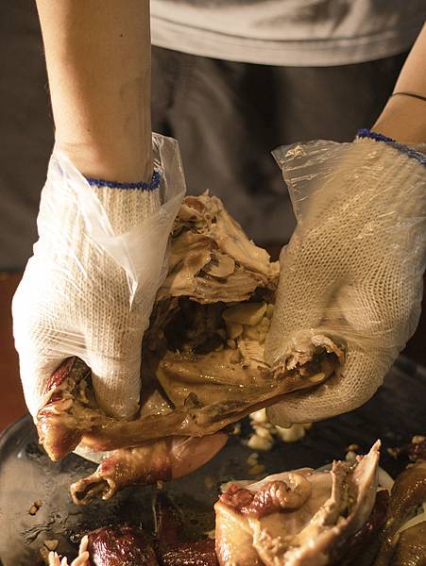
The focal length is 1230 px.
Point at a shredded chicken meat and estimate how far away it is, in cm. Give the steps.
Location: (192, 347)
Opposite edges: (53, 457), (277, 268)
Size in pixels = sqrt((277 - 53)^2 + (457 - 268)^2) = 293 px
Real size ≈ 21.9 cm
Depth = focal length * real size / size in pixels = 1230 * 21.9 / 293 = 91.9 cm
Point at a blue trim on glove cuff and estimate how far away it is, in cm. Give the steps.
Location: (128, 185)
Opposite edges: (89, 184), (159, 182)
Size in pixels = sqrt((159 - 89)^2 + (184 - 182)^2) = 70 px
Real size ≈ 4.7 cm
Depth = focal length * real size / size in pixels = 1230 * 4.7 / 70 = 82.6 cm
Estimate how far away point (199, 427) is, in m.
0.894
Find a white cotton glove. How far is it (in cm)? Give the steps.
Location: (94, 278)
Opposite edges: (35, 411), (154, 134)
Size in pixels = sqrt((154 - 35)^2 + (411 - 134)^2) = 301 px
Real size ≈ 20.6 cm
Depth = focal length * real size / size in pixels = 1230 * 20.6 / 301 = 84.2 cm
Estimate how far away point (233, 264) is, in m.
0.910
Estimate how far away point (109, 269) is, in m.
0.825
